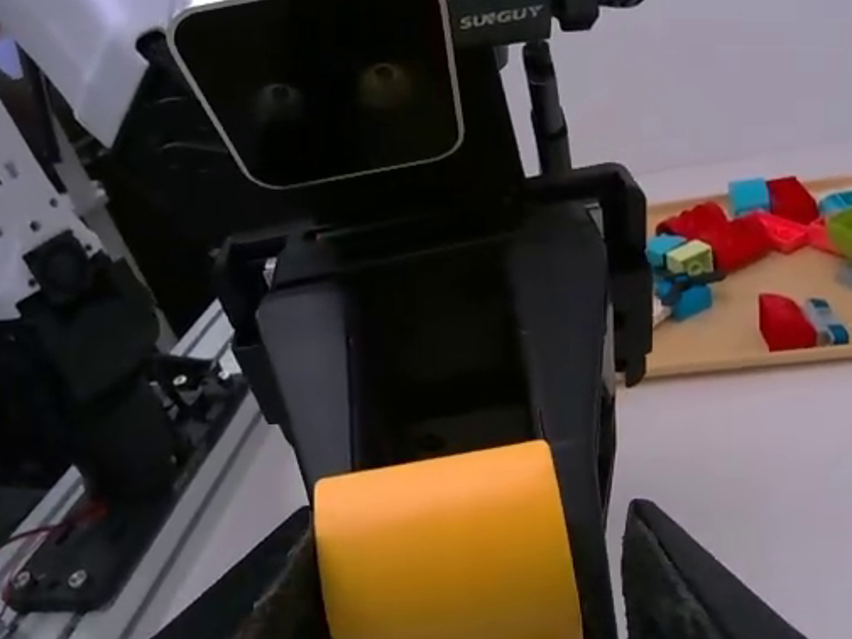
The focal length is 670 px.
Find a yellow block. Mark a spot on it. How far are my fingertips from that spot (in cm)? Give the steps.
Where the fingertips would meet: pixel (478, 540), depth ~ 9.5 cm
Yellow block: pixel (443, 551), depth ~ 8.2 cm
Ahead = object depth - fingertip depth = 8.2 - 9.5 = -1.3 cm
Right of the fingertips ~ -0.4 cm
Down from the fingertips ~ -0.3 cm
Straight-line distance = sqrt(ahead**2 + right**2 + down**2) = sqrt((-1.3)**2 + (-0.4)**2 + (-0.3)**2) = 1.4 cm
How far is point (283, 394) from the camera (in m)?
0.12
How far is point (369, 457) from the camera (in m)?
0.12
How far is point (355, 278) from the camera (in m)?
0.14
